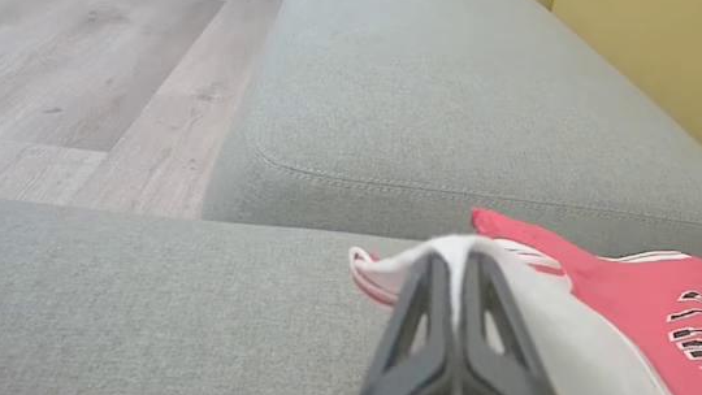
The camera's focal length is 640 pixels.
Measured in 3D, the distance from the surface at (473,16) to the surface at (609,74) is 256 mm.
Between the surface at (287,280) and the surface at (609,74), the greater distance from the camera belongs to the surface at (609,74).
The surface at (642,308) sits 334 mm from the camera.
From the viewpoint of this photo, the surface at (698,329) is 314 mm away.
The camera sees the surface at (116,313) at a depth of 305 mm.
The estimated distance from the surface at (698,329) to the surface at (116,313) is 290 mm.
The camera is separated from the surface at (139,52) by 1711 mm.
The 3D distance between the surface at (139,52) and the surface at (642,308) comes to 1596 mm.
